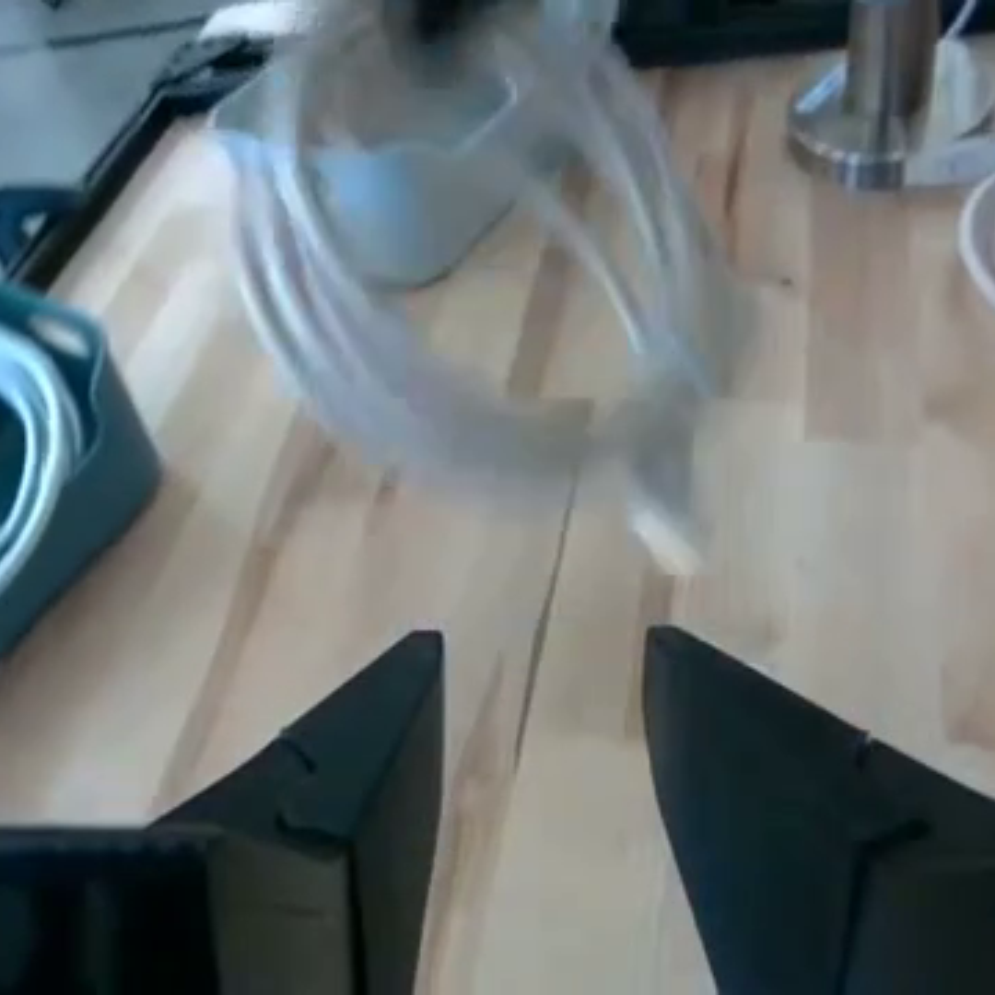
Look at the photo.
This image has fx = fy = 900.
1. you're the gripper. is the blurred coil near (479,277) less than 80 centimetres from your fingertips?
Yep
